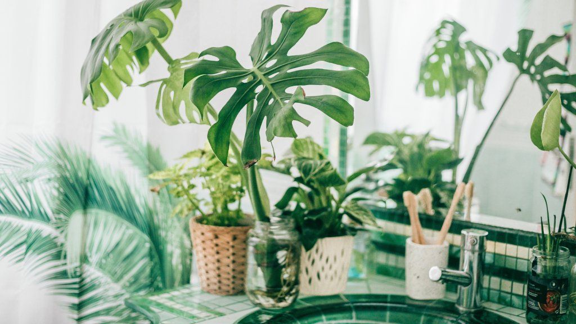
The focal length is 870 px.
the bathroom sink camera range = 5 ft
depth to the woven wicker basket planter at column 220, row 256 = 5 ft
camera-to-glass mason jar at column 273, row 262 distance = 5 ft
the white ceramic pot at column 422, row 269 camera depth = 5 ft
the woven wicker basket planter at column 220, row 256–the bathroom sink at column 370, row 310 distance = 1 ft
